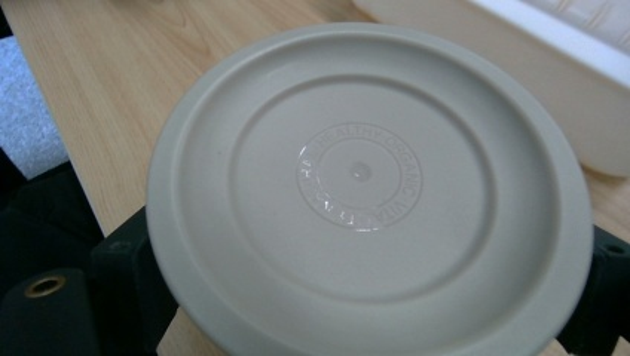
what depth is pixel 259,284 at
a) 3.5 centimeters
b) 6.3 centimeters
b)
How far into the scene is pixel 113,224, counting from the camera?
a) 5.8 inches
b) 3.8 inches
a)
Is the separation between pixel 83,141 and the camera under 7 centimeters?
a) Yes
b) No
b)
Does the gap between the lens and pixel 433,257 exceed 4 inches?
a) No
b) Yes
a)
